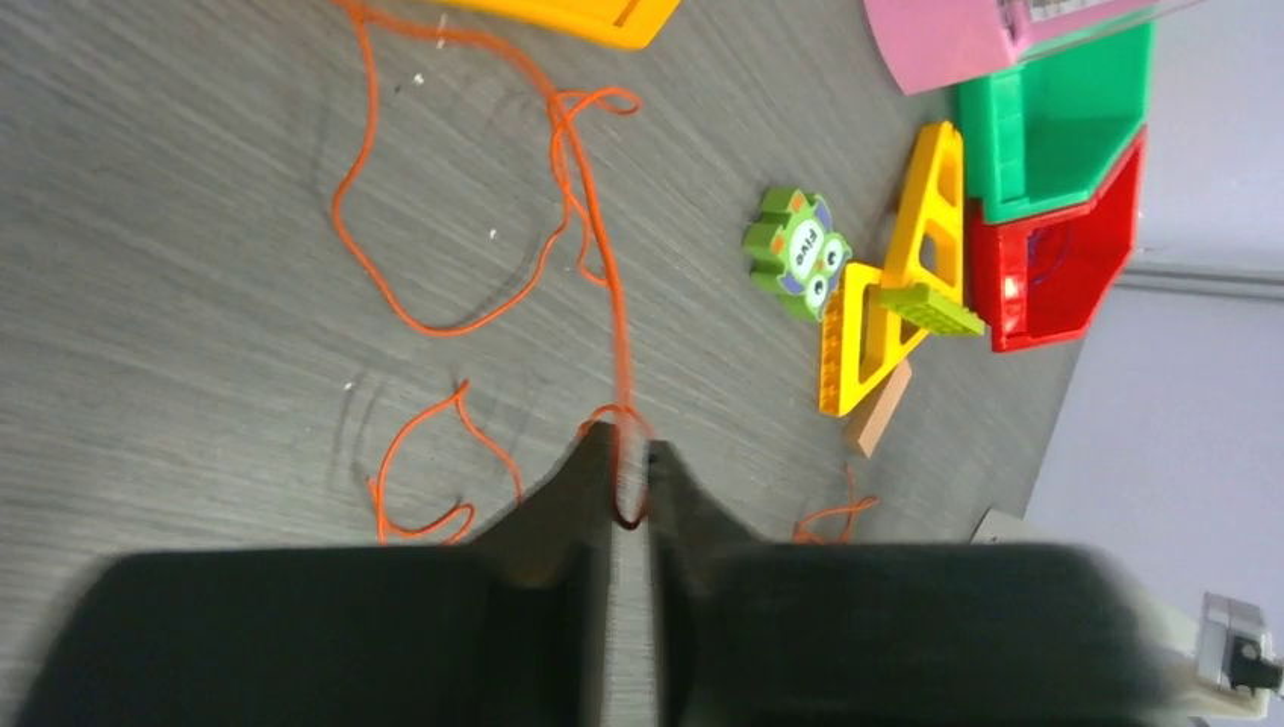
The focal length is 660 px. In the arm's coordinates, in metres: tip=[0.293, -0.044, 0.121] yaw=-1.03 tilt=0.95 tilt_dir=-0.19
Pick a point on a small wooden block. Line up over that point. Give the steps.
Small wooden block: at (871, 415)
Where the gripper would land: (414, 365)
Error right in the image ≈ 0.311 m
Error up in the image ≈ -0.081 m
Image right, in the arm's axes = (cos(yaw), sin(yaw)) = (cos(-1.03), sin(-1.03)) = (0.515, -0.857)
Image up, in the arm's axes = (-sin(yaw), cos(yaw)) = (0.857, 0.515)
Move = error right · image right + error up · image up = 0.311 · (0.515, -0.857) + (-0.081) · (0.857, 0.515) = (0.091, -0.308) m
Goal = tip + move = (0.293, -0.044) + (0.091, -0.308) = (0.384, -0.352) m
Length of the move = √(0.091² + (-0.308)²) = 0.321 m
Lined up to begin with (within 0.02 m)? 0.321 ≥ 0.02, so no
